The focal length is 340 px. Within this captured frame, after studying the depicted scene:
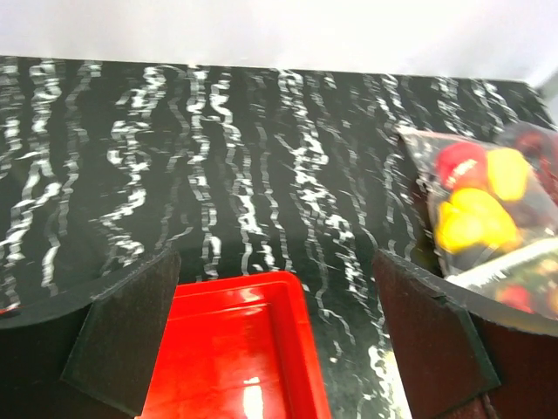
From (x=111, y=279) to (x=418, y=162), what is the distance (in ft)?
1.943

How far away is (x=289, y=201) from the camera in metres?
0.511

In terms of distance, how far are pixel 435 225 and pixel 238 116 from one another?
359 millimetres

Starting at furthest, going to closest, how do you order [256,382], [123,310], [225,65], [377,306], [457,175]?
1. [225,65]
2. [457,175]
3. [377,306]
4. [256,382]
5. [123,310]

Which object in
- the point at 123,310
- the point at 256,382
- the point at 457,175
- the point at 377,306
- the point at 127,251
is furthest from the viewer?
the point at 457,175

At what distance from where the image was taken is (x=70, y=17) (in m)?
0.485

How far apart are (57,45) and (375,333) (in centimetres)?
63.3

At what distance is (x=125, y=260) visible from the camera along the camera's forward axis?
42.3 centimetres

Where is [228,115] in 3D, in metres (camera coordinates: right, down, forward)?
(-0.085, -0.159, 0.559)

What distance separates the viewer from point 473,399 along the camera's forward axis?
78mm

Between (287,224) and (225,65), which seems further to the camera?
(225,65)

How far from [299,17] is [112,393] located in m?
0.591

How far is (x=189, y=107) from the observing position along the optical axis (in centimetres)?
54.9

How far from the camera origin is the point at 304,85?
0.628m

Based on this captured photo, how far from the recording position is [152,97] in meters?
0.543

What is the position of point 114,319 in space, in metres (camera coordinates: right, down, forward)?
(-0.044, 0.028, 0.089)

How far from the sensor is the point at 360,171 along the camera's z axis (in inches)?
22.22

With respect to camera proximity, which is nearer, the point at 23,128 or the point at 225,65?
the point at 23,128

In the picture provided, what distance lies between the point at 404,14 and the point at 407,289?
2.018ft

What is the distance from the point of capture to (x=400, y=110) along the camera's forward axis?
65.2 cm

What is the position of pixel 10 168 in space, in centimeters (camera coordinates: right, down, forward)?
(-35.7, -5.9, 44.4)

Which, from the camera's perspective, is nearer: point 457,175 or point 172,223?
point 172,223

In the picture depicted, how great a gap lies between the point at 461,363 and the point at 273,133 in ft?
1.677
